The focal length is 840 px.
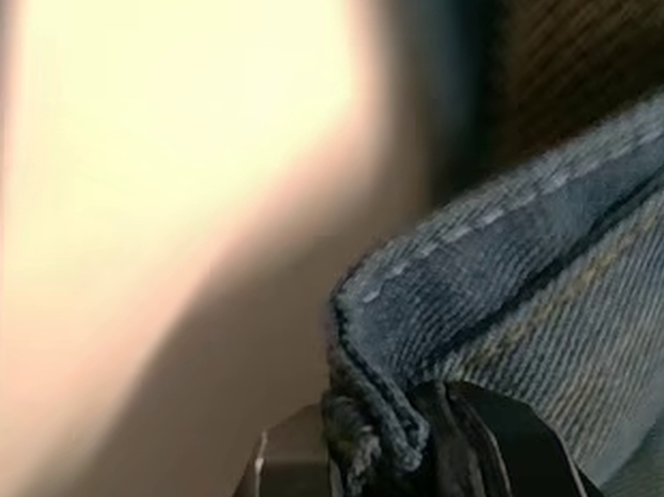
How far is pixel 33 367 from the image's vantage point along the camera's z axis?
0.121 metres

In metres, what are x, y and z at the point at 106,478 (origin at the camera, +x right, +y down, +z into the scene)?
(-0.034, 0.035, 0.125)

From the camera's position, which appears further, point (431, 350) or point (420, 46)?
point (420, 46)

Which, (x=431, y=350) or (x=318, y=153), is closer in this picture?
(x=431, y=350)

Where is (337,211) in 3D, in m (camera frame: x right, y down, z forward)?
(0.001, -0.007, 0.154)

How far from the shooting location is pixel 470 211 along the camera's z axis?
93 millimetres

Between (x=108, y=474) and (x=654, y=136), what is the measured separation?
9.0 cm

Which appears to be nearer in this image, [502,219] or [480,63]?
[502,219]

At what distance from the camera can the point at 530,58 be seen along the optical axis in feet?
0.478

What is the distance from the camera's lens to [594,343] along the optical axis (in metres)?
0.103

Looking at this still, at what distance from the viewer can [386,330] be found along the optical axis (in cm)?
8.8

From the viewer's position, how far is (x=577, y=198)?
10.0cm

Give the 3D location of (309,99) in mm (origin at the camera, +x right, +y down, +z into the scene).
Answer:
(-4, -28, 162)

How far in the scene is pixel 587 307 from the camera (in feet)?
0.331

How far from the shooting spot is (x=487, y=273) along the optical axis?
0.313 feet

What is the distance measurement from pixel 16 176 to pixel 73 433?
0.143 ft

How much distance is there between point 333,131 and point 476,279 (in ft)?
0.237

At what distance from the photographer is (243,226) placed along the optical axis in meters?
0.147

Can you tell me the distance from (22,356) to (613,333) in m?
0.081

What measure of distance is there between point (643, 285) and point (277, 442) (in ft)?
0.178
